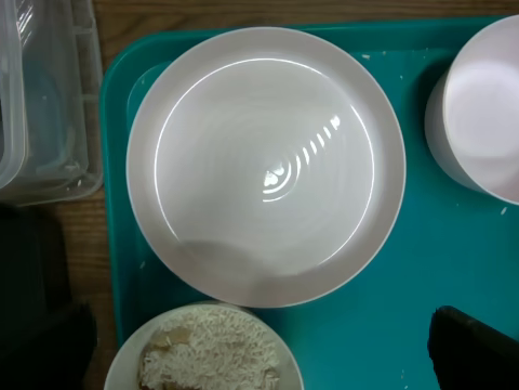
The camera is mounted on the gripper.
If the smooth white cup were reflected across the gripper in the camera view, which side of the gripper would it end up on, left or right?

left

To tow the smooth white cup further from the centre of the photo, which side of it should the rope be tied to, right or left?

right

